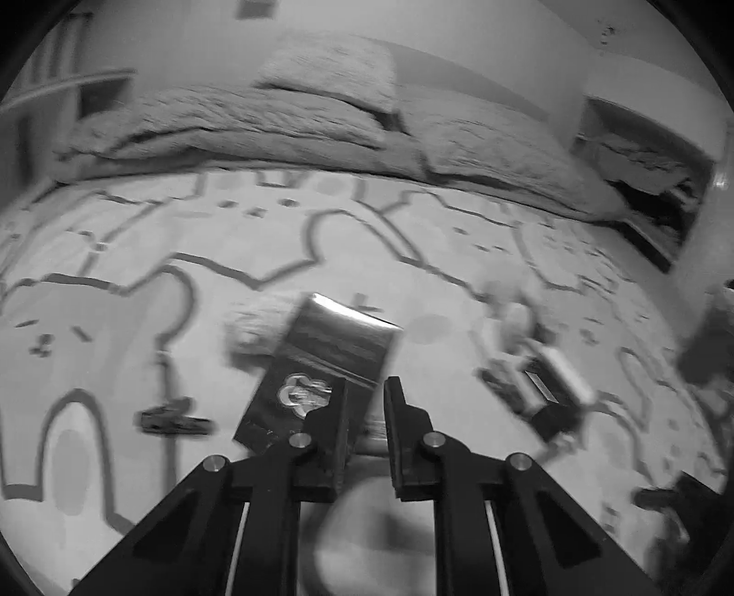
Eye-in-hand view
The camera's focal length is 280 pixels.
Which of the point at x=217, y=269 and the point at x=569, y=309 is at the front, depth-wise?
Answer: the point at x=217, y=269
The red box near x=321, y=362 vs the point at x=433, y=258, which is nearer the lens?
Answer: the red box near x=321, y=362
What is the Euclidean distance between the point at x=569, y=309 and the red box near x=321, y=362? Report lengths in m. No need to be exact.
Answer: about 0.36 m
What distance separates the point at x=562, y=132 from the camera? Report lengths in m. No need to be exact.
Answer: about 0.93 m
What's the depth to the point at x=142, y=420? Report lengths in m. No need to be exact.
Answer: about 0.12 m
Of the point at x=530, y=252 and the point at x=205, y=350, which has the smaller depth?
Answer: the point at x=205, y=350
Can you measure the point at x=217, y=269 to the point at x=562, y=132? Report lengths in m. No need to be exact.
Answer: about 1.59 m
